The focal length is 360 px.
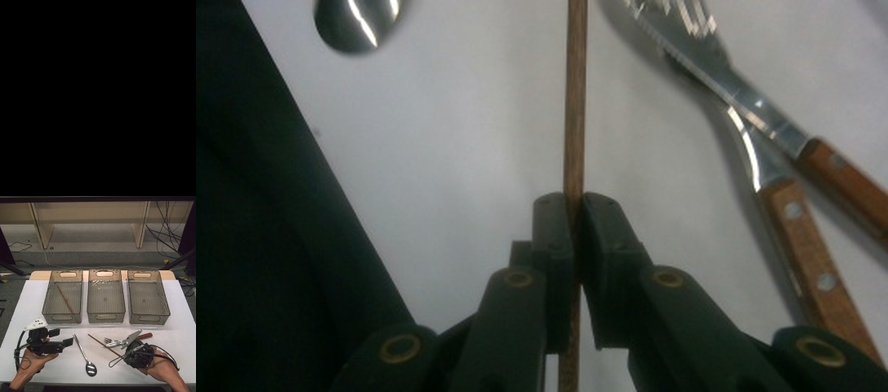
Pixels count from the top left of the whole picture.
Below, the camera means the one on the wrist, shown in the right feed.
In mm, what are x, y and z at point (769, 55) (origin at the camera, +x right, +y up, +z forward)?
(93, 57, 143)

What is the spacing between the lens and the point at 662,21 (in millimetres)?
142

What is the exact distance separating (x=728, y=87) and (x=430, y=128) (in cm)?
11.8

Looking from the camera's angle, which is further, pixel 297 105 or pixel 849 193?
pixel 297 105

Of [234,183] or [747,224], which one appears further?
[234,183]

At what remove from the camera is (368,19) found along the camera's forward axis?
149mm

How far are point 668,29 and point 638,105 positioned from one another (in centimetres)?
3.2

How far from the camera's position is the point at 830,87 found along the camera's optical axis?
141mm

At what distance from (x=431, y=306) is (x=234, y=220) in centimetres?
10.0

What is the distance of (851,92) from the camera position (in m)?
0.14

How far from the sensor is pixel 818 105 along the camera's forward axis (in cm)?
14.1

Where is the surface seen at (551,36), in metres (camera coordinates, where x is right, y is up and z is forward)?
(0.004, 0.066, 0.147)

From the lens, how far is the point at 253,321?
146 millimetres

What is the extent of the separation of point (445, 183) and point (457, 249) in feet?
0.09

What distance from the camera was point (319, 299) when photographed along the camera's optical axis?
0.15 metres

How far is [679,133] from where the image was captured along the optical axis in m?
0.14

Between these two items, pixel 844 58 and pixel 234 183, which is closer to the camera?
pixel 844 58
